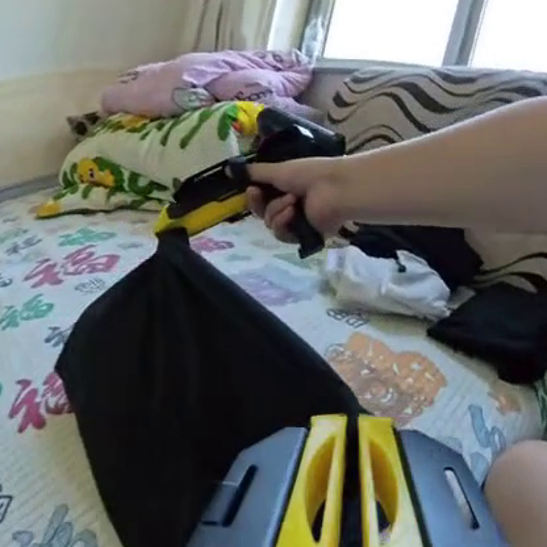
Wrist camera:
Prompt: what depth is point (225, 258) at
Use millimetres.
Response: approximately 977 millimetres

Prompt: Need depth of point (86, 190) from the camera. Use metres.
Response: approximately 1.47 metres

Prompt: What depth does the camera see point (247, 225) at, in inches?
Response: approximately 51 inches

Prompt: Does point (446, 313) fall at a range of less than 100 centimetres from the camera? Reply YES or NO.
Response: YES

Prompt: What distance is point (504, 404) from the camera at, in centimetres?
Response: approximately 50 centimetres

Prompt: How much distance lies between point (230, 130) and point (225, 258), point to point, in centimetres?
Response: approximately 51 centimetres

